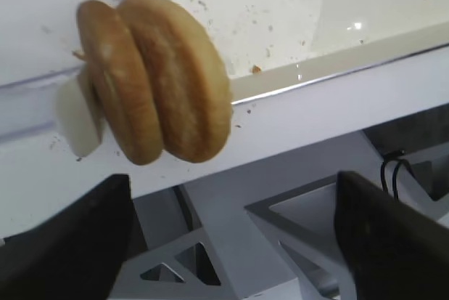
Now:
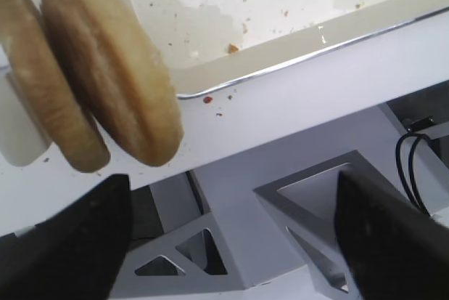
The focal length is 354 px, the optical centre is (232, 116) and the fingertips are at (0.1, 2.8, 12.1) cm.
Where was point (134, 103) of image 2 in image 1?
[199, 104]
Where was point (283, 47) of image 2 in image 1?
[300, 71]
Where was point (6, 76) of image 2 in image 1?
[77, 78]
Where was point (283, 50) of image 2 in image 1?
[300, 73]
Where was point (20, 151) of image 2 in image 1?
[82, 143]
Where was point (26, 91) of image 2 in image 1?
[119, 88]
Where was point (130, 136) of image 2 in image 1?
[183, 133]
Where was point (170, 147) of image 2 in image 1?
[222, 142]
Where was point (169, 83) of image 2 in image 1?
[229, 90]
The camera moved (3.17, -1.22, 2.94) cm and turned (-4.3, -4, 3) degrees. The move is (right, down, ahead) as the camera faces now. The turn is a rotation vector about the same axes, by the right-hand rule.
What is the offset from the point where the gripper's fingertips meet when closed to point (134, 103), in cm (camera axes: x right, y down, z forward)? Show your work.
Match in image 1: (199, 104)
Lens distortion: small
Corrected for the turn = (199, 104) rotated by (4.3, 4, -3) degrees = (222, 78)
Shift in x = 222 - 134 = 88 px
Pixels from centre = 222 - 232 = -10 px
Depth = (focal length × move right - pixels from centre × move ahead) / shift = (354 × 3.17 - (-10) × 2.94) / 88 = (1122.18 - (-29.4)) / 88 = 1151.58 / 88 = 13.1 cm
Right of the camera = (x - centre x) × depth / focal length = (134 - 232) × 13.1 / 354 = -3.6 cm
Down from the camera = (y - centre y) × depth / focal length = (103 - 116) × 13.1 / 354 = -0.5 cm
Offset = (right, down, depth) - fingertips = (-3.6, -0.5, 13.1) - (0.1, 2.8, 12.1) = (-3.7, -3.3, 1.0) cm
Between the fingers? no
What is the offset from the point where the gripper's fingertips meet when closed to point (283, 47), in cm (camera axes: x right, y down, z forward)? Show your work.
Match in image 1: (300, 71)
Lens distortion: small
Corrected for the turn = (300, 71) rotated by (4.3, 4, -3) degrees = (324, 38)
Shift in x = 324 - 283 = 41 px
Pixels from centre = 324 - 232 = 92 px
Depth = (focal length × move right - pixels from centre × move ahead) / shift = (354 × 3.17 - 92 × 2.94) / 41 = (1122.18 - 270.48) / 41 = 851.7 / 41 = 20.8 cm
Right of the camera = (x - centre x) × depth / focal length = (283 - 232) × 20.8 / 354 = 3.0 cm
Down from the camera = (y - centre y) × depth / focal length = (47 - 116) × 20.8 / 354 = -4.1 cm
Offset = (right, down, depth) - fingertips = (3.0, -4.1, 20.8) - (0.1, 2.8, 12.1) = (2.9, -6.9, 8.7) cm
Between the fingers? no
